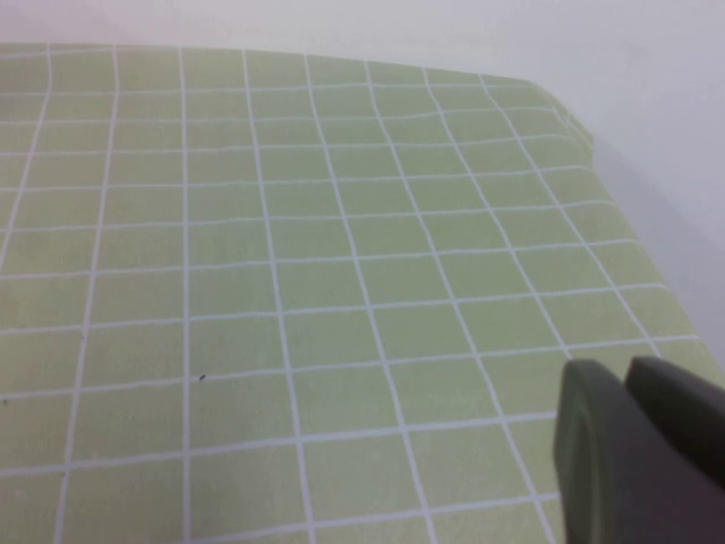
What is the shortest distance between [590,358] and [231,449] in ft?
0.611

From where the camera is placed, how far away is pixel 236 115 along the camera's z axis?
0.491 m

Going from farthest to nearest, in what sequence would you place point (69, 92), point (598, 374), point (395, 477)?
point (69, 92) > point (395, 477) > point (598, 374)

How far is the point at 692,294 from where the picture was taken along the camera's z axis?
0.690 meters

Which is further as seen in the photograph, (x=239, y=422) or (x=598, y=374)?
(x=239, y=422)

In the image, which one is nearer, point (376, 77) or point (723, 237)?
point (376, 77)

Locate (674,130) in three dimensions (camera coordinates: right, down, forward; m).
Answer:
(0.271, -0.125, 0.579)

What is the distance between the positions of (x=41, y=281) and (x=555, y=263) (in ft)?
0.938

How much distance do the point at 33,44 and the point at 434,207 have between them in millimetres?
349

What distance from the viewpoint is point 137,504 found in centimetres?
27.4

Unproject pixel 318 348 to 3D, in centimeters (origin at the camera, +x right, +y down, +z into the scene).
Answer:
(-1.7, 3.4, 34.0)

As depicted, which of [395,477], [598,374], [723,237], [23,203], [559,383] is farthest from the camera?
[723,237]

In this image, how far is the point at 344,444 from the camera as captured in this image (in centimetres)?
30.2

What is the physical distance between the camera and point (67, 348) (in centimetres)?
32.8

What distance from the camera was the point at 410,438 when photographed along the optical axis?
30.7 centimetres

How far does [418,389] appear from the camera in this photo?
32.7cm

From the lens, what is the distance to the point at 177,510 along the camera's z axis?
274 mm

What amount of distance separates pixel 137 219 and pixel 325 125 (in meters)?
0.158

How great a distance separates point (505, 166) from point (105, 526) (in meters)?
0.338

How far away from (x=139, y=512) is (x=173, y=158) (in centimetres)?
24.9

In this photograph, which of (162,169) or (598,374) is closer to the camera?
(598,374)

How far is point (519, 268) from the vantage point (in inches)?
15.64

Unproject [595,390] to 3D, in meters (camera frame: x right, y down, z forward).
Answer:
(0.037, 0.017, 0.104)
